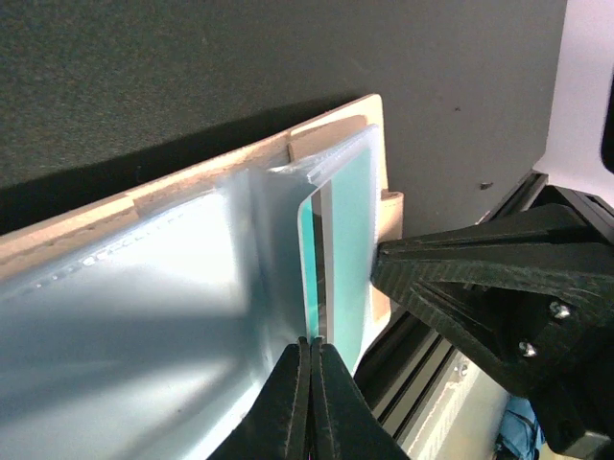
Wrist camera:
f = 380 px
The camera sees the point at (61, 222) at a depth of 0.06 m.
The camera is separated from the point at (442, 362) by 0.28 m.
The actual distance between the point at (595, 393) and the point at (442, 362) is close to 0.16 m.
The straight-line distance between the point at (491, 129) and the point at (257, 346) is 0.26 m.
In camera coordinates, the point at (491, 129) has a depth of 0.28 m.
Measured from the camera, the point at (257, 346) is 0.11 m away.
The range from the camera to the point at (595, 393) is 0.13 m.
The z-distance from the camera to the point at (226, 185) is 0.09 m.
